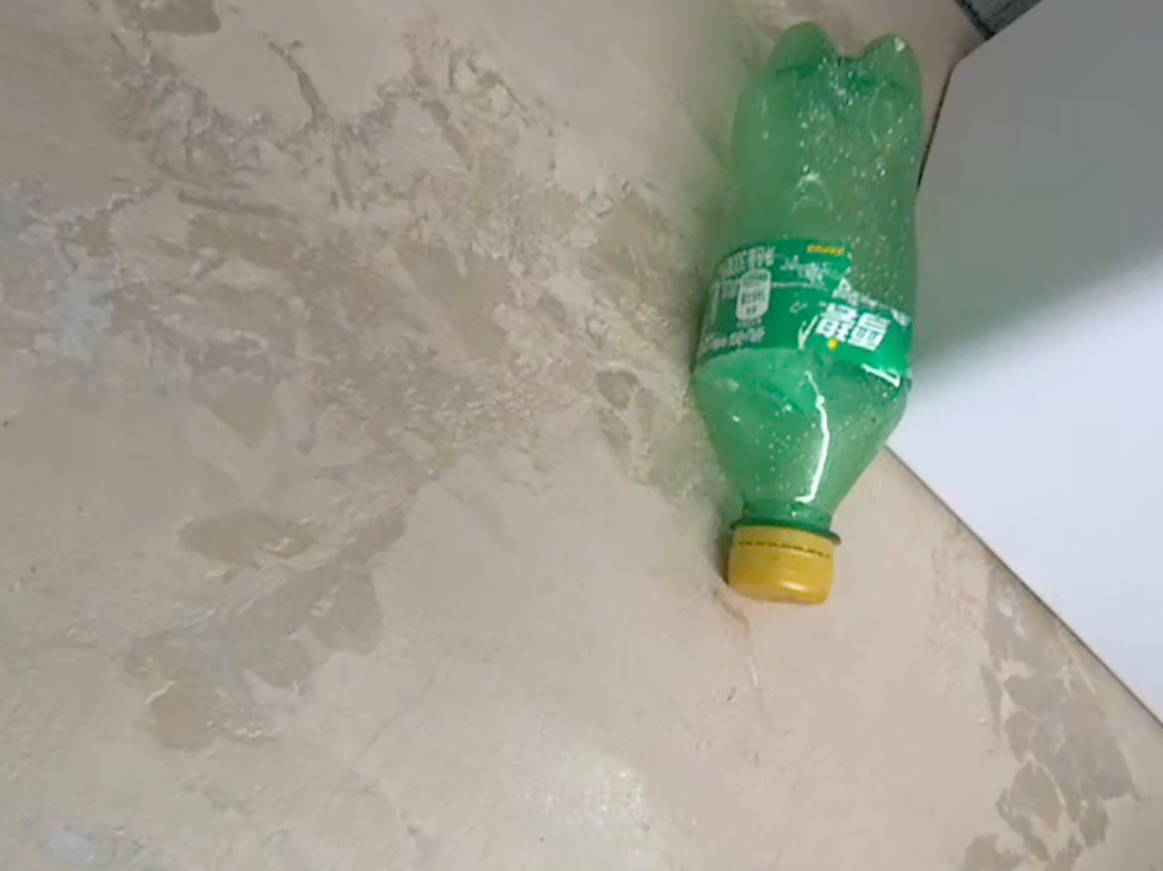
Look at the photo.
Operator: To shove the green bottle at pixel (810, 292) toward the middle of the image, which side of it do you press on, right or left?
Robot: right
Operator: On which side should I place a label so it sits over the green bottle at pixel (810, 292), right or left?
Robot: right
